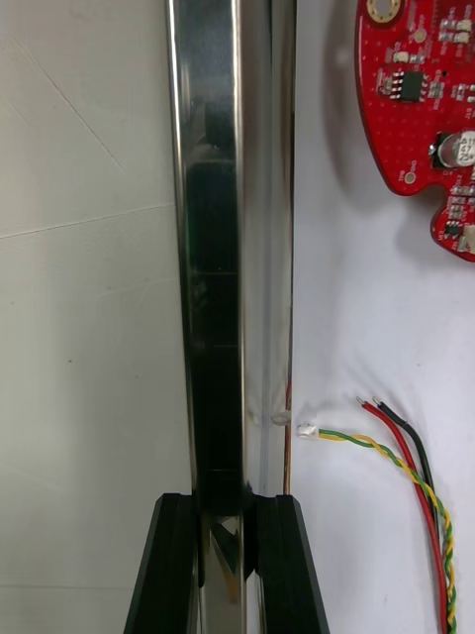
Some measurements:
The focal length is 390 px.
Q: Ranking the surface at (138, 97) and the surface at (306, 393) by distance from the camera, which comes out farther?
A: surface at (306, 393)
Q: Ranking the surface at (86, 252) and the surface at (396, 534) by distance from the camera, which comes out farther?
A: surface at (396, 534)
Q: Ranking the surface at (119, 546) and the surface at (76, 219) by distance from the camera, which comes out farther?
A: surface at (119, 546)
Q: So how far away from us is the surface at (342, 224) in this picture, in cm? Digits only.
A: 9.2
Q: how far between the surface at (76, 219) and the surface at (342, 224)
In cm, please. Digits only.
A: 6.5
